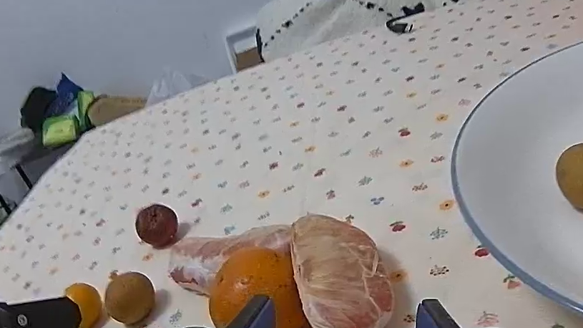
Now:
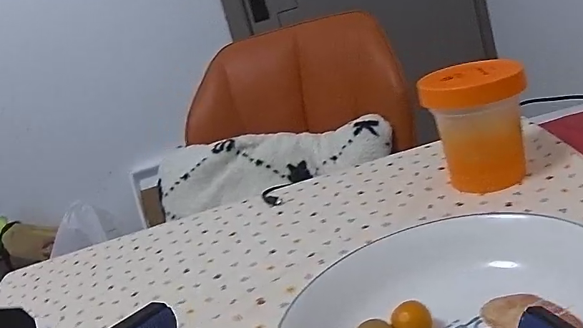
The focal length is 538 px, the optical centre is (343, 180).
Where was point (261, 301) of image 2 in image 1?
[405, 133]
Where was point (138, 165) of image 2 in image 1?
[231, 28]
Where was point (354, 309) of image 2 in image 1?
[543, 136]
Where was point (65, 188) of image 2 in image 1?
[154, 57]
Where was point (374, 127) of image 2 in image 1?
out of view
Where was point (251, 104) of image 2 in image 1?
out of view
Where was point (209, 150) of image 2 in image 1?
out of view
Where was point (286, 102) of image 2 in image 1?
out of view
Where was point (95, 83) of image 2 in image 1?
out of view
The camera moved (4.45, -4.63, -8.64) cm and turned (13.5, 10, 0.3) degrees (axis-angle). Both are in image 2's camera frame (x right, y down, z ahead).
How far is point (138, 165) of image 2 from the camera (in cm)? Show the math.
Match in image 1: (231, 28)
Lens distortion: too large to triangulate
Estimated depth ≈ 178.5 cm
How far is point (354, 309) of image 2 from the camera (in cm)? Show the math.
Match in image 1: (543, 136)
Lens distortion: too large to triangulate
Estimated depth ≈ 33.6 cm
